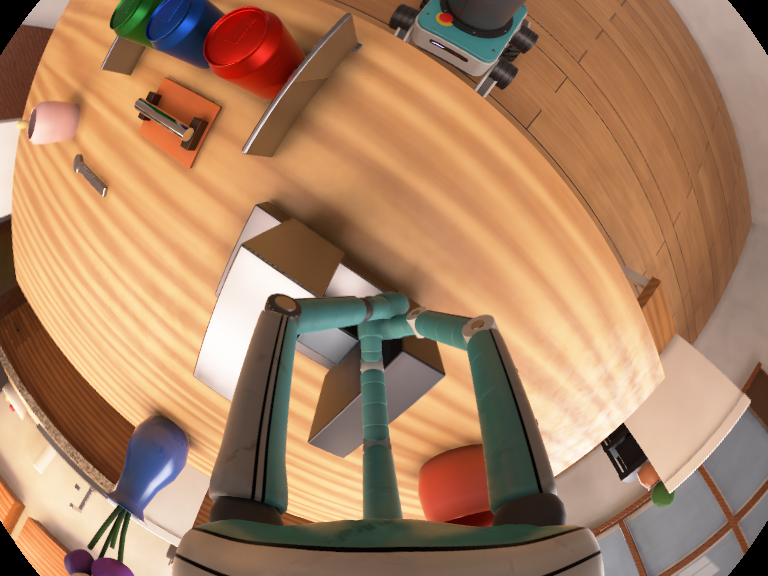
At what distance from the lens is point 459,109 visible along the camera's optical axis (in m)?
0.219

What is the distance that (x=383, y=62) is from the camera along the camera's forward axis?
0.200 metres

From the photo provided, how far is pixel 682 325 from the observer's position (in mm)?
1252

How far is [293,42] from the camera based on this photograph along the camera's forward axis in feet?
0.485

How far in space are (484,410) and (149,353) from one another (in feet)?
1.754

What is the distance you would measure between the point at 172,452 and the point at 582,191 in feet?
5.415

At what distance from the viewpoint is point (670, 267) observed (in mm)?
1063

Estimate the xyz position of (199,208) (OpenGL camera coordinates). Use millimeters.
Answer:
(-215, 93, -256)

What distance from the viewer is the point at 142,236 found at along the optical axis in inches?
10.44

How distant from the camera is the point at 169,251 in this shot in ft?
0.902

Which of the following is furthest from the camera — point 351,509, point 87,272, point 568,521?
point 568,521

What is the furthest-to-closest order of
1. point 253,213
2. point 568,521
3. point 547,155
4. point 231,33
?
1. point 568,521
2. point 547,155
3. point 253,213
4. point 231,33

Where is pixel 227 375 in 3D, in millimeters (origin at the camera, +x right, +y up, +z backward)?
(-124, -70, -183)

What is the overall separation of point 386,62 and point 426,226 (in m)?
0.177

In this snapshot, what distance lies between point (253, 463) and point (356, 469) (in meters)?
0.515

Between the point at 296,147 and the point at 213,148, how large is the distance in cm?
10.2

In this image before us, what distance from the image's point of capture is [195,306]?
0.306 m

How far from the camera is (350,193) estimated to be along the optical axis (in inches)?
10.02

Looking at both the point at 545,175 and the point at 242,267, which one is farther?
the point at 545,175

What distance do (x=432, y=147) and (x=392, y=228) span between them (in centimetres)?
9.2

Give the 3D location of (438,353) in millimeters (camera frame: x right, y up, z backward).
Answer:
(42, -50, -200)

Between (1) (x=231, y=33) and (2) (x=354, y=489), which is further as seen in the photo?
(2) (x=354, y=489)

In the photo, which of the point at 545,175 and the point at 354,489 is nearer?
the point at 545,175
